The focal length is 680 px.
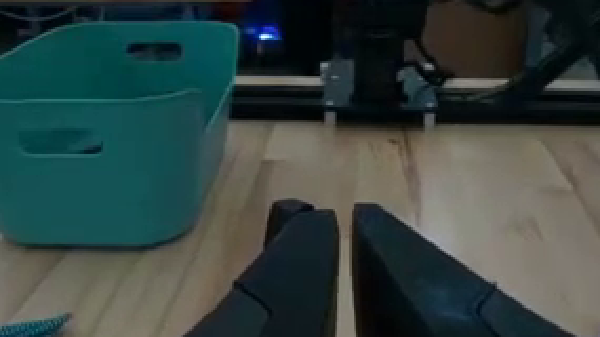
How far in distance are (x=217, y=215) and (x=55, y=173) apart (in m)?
0.142

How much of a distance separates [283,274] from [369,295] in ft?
0.058

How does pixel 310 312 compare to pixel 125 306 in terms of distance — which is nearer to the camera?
pixel 310 312

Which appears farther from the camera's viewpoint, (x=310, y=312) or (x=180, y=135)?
(x=180, y=135)

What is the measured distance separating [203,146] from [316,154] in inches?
8.60

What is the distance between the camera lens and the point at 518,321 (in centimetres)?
7.0

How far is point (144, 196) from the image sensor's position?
49.2cm

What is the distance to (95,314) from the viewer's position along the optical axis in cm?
44.5

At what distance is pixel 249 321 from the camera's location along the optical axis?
0.224ft

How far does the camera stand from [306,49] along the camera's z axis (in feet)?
11.019

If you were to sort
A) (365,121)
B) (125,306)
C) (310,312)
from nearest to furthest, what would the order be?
(310,312) → (125,306) → (365,121)

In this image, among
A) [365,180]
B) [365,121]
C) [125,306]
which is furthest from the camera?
[365,121]

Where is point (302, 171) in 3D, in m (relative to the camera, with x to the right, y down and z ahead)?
(0.002, 0.002, 0.656)

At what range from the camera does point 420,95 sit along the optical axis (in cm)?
76.8

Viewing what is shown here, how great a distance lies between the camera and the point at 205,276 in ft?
1.597

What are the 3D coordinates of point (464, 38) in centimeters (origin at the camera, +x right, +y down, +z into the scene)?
(58.6, -46.4, 241.4)

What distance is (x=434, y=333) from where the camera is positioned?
69 millimetres

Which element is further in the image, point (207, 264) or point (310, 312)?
point (207, 264)

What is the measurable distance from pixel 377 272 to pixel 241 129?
2.247 feet

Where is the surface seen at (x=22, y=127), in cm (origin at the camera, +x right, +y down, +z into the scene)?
(-19.1, -2.9, 46.5)

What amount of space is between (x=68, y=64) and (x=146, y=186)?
18.6 centimetres

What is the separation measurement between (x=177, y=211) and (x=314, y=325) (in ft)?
1.480

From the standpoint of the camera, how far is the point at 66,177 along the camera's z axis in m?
0.485
